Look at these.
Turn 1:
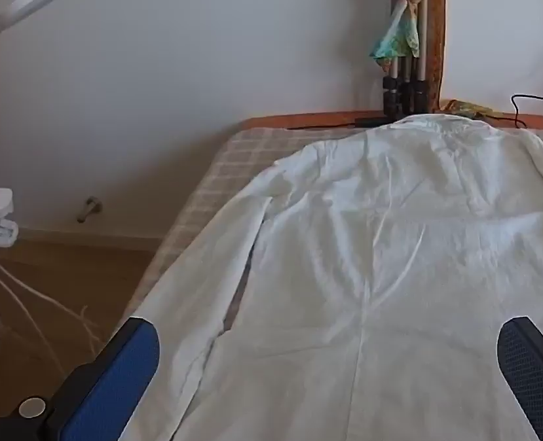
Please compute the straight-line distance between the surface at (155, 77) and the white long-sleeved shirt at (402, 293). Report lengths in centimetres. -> approximately 64.3 cm
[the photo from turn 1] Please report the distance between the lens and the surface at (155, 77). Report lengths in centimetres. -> approximately 74.6 cm
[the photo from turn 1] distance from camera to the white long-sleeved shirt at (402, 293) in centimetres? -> approximately 32.9 cm
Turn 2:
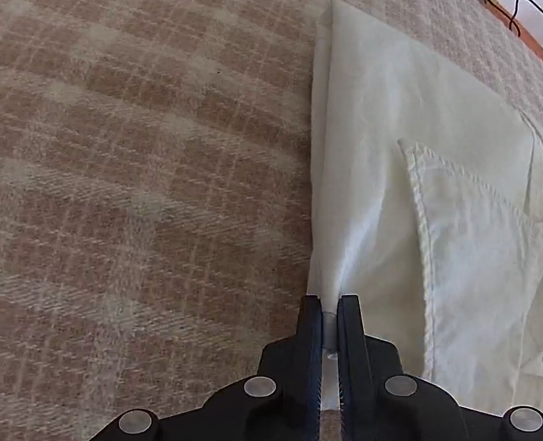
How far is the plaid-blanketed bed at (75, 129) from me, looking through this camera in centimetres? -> approximately 14.0 cm
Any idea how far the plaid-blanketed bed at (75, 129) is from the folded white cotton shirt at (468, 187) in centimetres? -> approximately 15.8 cm
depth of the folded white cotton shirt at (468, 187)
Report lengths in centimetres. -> approximately 15.0 cm
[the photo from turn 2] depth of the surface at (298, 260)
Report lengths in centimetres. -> approximately 16.0 cm
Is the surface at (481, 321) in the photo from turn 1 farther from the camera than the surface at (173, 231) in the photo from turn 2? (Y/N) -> Y
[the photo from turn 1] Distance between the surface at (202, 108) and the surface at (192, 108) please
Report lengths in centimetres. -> approximately 2.1 cm
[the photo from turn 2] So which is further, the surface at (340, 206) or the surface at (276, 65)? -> the surface at (276, 65)
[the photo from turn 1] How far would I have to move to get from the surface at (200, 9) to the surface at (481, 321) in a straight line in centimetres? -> approximately 65.7 cm
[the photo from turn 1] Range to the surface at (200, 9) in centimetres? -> approximately 64.6 cm
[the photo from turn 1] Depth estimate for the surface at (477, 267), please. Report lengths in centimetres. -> approximately 33.4 cm
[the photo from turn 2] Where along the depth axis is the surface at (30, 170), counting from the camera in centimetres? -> approximately 12.7 cm
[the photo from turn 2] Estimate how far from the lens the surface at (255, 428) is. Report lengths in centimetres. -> approximately 7.1 cm
